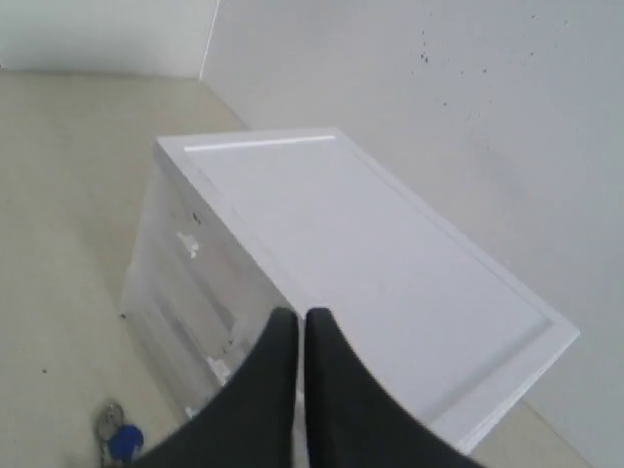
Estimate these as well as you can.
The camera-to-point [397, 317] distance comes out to 15.5 inches.
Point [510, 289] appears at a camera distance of 18.8 inches.
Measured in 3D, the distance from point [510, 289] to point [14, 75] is 36.7 inches.
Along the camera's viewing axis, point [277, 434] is 2.7 inches out.
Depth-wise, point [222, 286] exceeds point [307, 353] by 12.3 inches.
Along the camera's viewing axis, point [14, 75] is 36.1 inches out.
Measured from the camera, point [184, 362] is 19.4 inches away.
